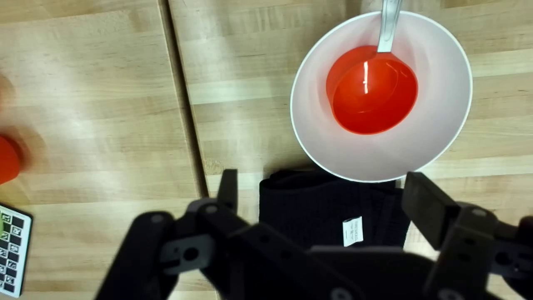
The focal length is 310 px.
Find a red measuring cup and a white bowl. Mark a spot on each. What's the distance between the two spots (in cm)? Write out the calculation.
Red measuring cup: pixel (387, 100), depth ~ 36.7 cm
White bowl: pixel (374, 158), depth ~ 36.6 cm
Gap across the image ~ 7.1 cm
Depth gap = 36.7 - 36.6 = 0.1 cm
Distance = sqrt(gap across the image**2 + depth gap**2) = sqrt(7.1**2 + 0.1**2) = 7.1 cm
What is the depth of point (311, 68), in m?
0.338
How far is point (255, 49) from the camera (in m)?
0.372
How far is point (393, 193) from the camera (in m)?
0.402
